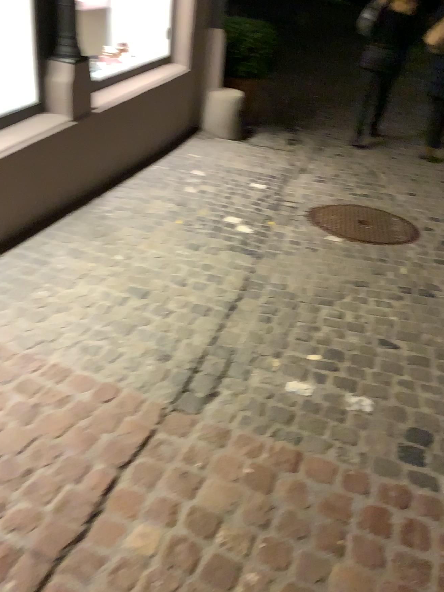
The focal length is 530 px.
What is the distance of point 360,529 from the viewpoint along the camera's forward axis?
146 centimetres

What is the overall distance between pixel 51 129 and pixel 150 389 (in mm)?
1686

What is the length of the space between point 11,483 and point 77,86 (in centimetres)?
233

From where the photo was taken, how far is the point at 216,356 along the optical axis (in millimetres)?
2113

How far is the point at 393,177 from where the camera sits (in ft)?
15.6

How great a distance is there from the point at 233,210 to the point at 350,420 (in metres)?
2.02

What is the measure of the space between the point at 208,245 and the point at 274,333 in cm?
91

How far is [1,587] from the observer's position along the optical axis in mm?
1213

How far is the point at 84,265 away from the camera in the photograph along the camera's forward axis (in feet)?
8.48

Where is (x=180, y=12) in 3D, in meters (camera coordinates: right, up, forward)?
(-0.35, 2.42, 4.57)

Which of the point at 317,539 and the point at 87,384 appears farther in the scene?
the point at 87,384

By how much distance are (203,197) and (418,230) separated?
4.85 feet

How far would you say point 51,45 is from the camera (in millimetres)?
2932

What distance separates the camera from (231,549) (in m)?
1.36

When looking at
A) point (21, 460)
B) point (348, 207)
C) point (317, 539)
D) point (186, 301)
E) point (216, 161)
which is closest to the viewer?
point (317, 539)

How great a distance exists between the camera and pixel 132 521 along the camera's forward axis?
1417mm

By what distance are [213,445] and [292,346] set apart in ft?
2.21

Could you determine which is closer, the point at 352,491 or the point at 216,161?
the point at 352,491

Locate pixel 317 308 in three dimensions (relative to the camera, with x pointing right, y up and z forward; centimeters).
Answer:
(45, -6, 252)

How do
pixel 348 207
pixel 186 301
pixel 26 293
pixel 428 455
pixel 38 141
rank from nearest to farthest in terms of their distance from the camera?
pixel 428 455
pixel 26 293
pixel 186 301
pixel 38 141
pixel 348 207

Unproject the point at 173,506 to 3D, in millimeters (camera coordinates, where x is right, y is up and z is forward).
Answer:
(-135, -581, 1469)

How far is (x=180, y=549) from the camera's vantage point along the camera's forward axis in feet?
4.43

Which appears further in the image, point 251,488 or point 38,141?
point 38,141
